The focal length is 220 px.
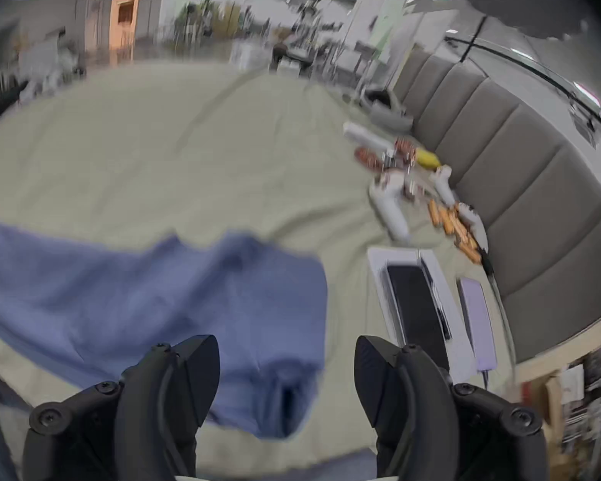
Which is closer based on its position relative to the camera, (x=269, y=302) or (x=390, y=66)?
(x=269, y=302)

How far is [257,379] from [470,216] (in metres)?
0.535

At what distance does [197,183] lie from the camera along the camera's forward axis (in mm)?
270

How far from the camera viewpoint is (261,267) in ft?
0.730

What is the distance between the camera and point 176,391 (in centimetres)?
5.7

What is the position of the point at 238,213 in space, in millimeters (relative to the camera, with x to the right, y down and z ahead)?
(-77, -34, 263)

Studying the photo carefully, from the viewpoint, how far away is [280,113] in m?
0.472

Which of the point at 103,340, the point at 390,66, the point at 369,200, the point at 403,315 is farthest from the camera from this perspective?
the point at 390,66

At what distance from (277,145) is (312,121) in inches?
7.25

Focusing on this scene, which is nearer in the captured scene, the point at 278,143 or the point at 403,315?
the point at 403,315

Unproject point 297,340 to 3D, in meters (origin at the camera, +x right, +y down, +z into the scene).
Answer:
(-0.002, 0.093, 0.188)

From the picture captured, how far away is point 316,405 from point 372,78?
4.505m

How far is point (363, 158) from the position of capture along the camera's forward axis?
0.439 m

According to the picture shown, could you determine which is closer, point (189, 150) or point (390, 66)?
point (189, 150)

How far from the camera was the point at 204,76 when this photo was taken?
0.552m

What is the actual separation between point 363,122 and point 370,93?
0.247 meters

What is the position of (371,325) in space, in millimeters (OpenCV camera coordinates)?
(81, 95, 227)

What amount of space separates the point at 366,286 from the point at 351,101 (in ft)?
2.529

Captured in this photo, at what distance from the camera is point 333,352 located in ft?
0.649

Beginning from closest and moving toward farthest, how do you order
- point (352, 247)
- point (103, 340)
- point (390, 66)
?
point (103, 340) < point (352, 247) < point (390, 66)

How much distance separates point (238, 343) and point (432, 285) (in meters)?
0.275

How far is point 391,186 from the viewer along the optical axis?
337mm

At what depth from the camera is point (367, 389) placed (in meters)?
0.086
